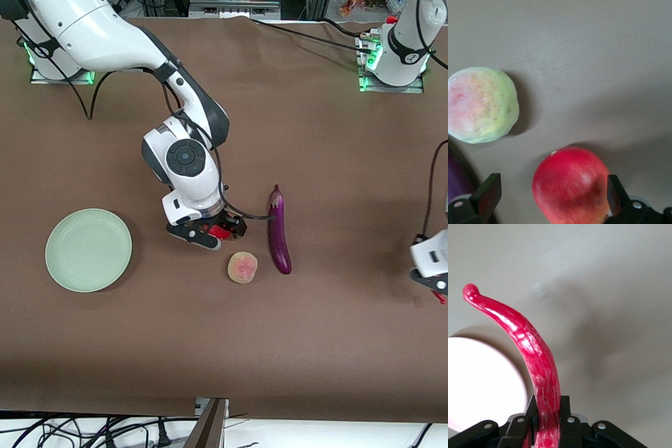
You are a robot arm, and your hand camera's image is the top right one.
distance the surface at (x=620, y=110) to the surface at (x=499, y=141) = 15.2cm
depth to the surface at (x=560, y=95) = 21.0cm
the red pomegranate @ (x=571, y=186) z distance from camera = 14.8cm
depth of the peach-like fruit @ (x=479, y=105) = 16.2cm
camera depth of the surface at (x=665, y=33) = 18.1cm
farther from camera (the surface at (x=499, y=141) vs the surface at (x=620, y=110)) = the surface at (x=499, y=141)
